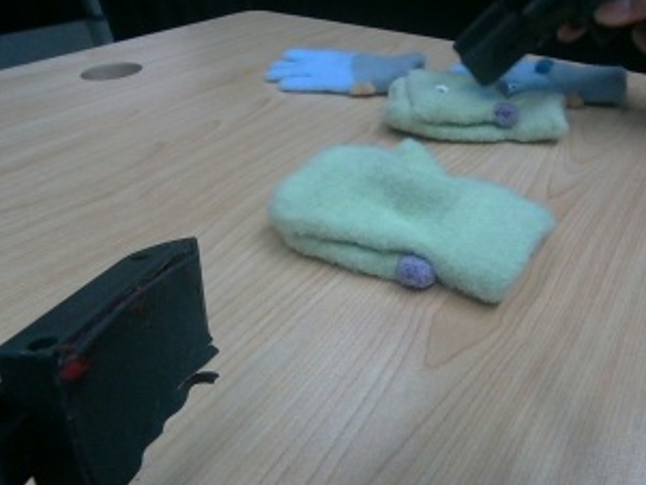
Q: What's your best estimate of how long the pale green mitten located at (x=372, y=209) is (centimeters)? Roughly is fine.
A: 10 cm
